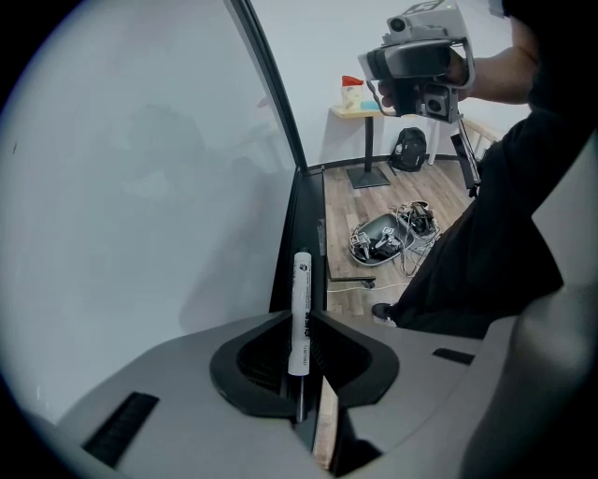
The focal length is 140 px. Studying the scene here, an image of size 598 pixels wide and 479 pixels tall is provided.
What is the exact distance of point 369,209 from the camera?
41.91 inches

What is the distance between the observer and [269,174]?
0.140 metres

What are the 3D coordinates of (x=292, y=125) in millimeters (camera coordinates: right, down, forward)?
(-11, -185, 190)

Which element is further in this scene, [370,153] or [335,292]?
[370,153]

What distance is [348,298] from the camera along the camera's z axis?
0.703m

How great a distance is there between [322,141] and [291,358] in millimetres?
1735

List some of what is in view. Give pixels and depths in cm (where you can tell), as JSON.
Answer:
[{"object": "whiteboard", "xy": [139, 188]}, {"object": "marker", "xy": [301, 291], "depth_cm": 11.2}]

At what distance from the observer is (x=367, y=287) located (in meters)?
0.703

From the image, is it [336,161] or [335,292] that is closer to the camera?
[335,292]

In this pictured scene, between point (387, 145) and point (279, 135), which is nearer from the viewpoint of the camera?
point (279, 135)

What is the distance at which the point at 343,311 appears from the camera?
0.677m

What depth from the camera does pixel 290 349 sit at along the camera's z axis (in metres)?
0.099

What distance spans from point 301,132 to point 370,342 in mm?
1695

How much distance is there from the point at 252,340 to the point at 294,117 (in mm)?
1669

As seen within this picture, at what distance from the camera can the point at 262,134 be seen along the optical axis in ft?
0.413

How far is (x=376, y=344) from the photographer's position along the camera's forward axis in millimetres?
55

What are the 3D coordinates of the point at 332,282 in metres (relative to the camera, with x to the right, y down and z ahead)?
(0.186, 0.234, 0.779)

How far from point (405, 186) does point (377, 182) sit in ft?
0.871
